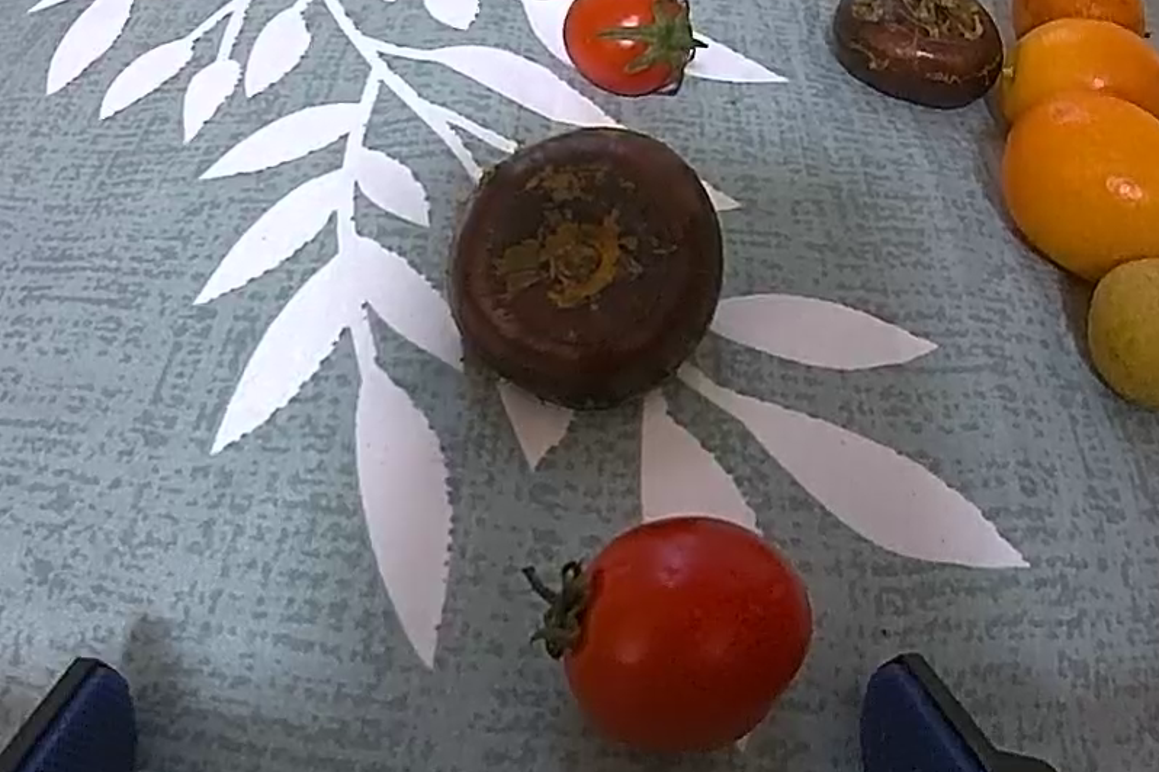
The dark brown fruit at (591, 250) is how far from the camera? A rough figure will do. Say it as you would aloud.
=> One hundred twenty-six millimetres.
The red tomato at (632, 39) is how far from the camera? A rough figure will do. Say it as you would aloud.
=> One hundred seventy-one millimetres.
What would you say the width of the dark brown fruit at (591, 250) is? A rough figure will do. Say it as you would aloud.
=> Forty millimetres.
